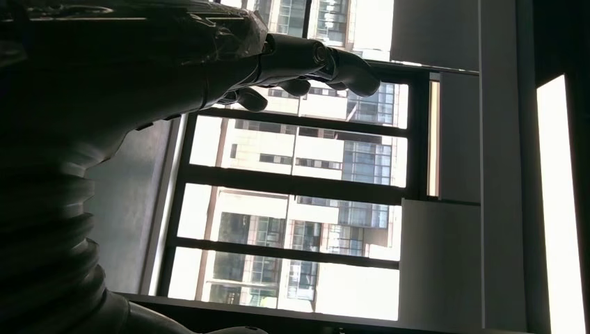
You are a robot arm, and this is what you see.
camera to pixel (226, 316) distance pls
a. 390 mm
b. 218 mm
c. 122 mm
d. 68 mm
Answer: a
